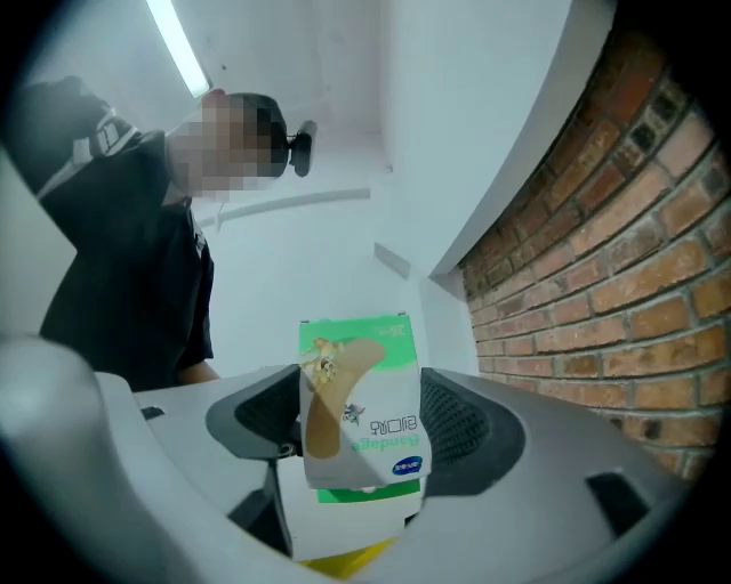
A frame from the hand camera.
What depth would a depth sensor at the camera report for the package at [359, 416]?
Answer:
0.083 m
I need to know: is pixel [415, 188] over 0.31 m from the camera? Answer yes or no.
Answer:
yes
What is the distance between pixel [340, 341] and the package at [359, 416], measured point to point?
Answer:
0.044 m
What distance separates pixel [450, 285] from the camera?
Answer:
0.720 m
Pixel [340, 341] and pixel [497, 333]: which one is nearer to the camera?
Answer:
pixel [340, 341]
Is pixel [318, 333] nearer the camera than pixel [306, 277], or is it the reverse?
Answer:
pixel [318, 333]
